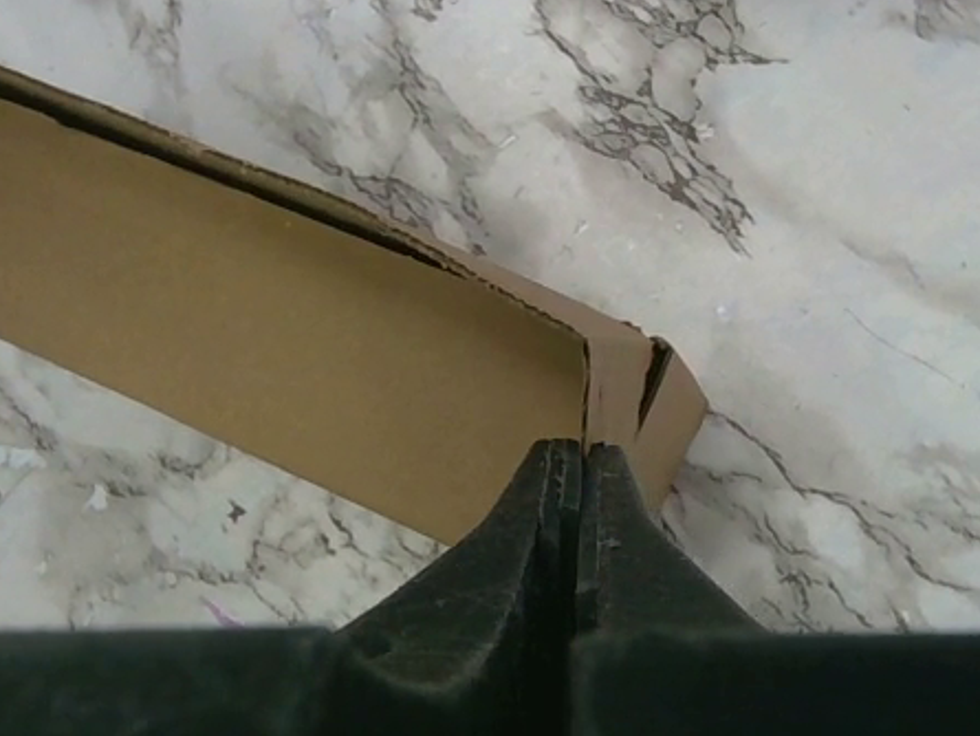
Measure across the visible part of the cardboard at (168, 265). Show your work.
Actual size ≈ 5.3 cm
Opposite edges: (115, 389), (218, 152)
Apparent size = √((218 − 115)² + (389 − 152)²) = 258 px
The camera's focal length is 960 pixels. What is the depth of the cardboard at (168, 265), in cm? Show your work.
Depth = focal length × actual size / apparent size = 960 × 5.3 / 258 = 19.7 cm
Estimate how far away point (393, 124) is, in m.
0.30
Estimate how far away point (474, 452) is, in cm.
18.2
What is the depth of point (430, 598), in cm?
8.6
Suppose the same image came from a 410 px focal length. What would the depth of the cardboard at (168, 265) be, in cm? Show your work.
Depth = focal length × actual size / apparent size = 410 × 5.3 / 258 = 8.4 cm
